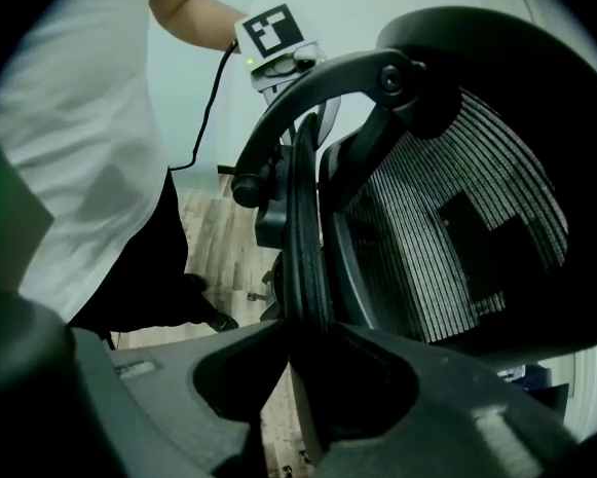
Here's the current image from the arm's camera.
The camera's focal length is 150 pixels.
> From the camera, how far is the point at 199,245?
~111.6 cm.
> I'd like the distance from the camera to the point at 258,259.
~120.5 cm.
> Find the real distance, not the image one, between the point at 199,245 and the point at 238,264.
~35.3 cm.
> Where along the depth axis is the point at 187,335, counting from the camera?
~79.4 cm.
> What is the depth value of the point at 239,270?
~111.8 cm.
